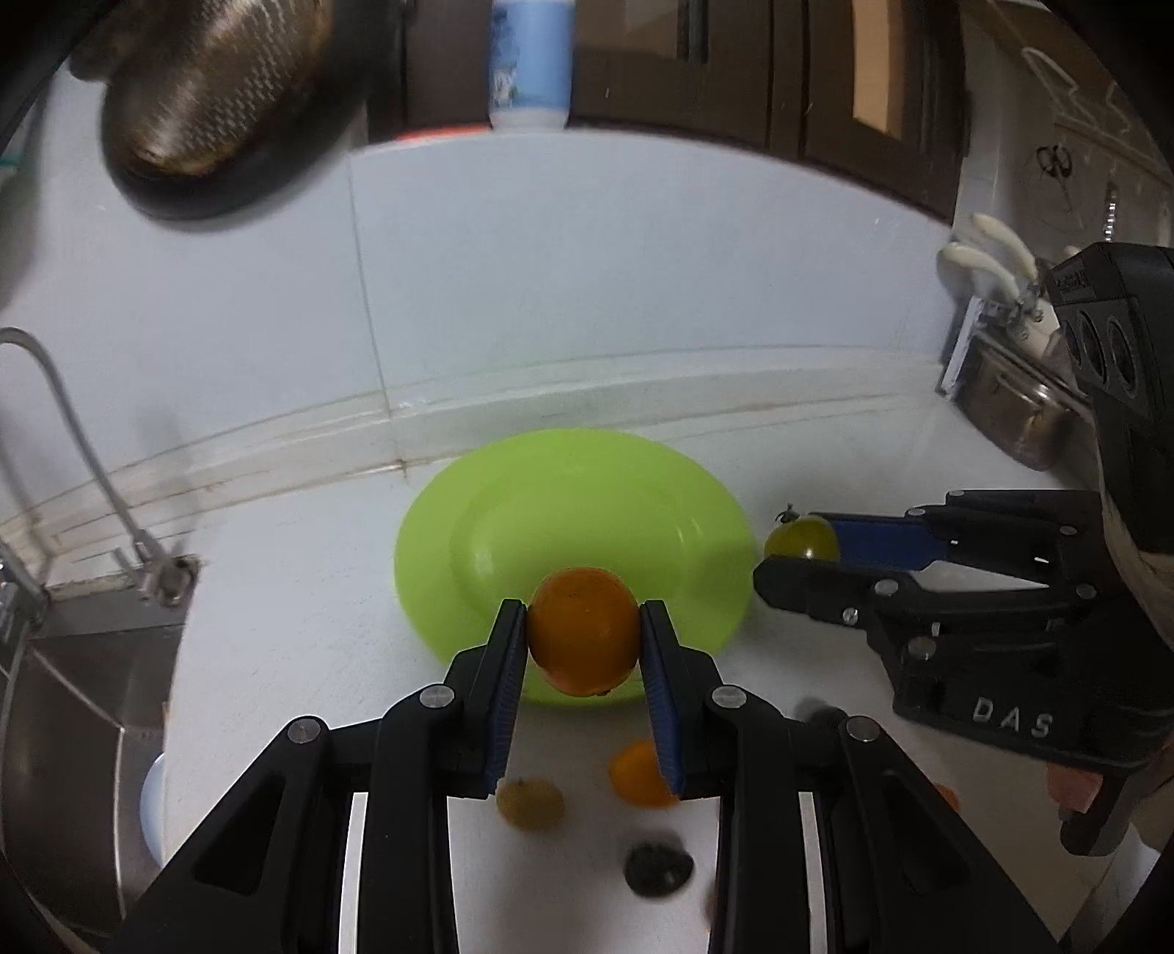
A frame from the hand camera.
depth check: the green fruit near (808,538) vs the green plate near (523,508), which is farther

The green plate, it's more distant.

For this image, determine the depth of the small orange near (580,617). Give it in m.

That's 0.100 metres.

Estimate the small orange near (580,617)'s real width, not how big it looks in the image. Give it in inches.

Roughly 1.1 inches.

